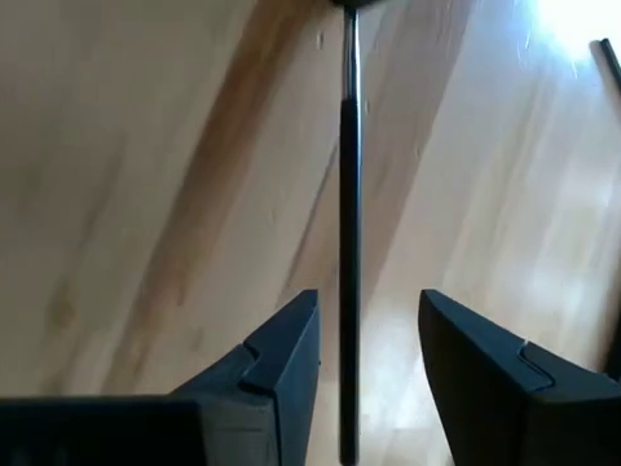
**Question:** What's farther from the viewpoint: the surface at (x=456, y=77) or the surface at (x=220, y=297)?
**Answer:** the surface at (x=456, y=77)

**Question:** Checking: how far is the surface at (x=104, y=150) from my camera right now? In meters, please. A rough figure will do.
**Answer:** 0.10 m

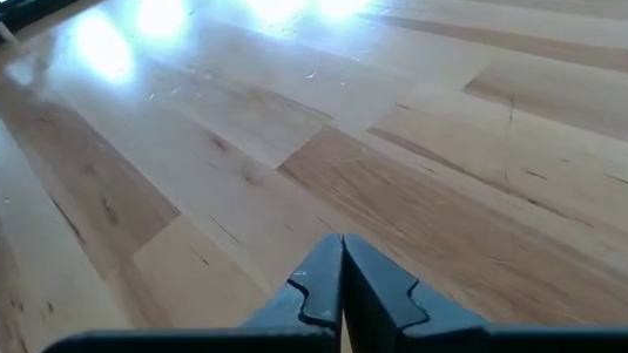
**Question:** Checking: how far is the surface at (x=447, y=284) from my camera right now? In meters, please. A rough figure will do.
**Answer:** 0.13 m

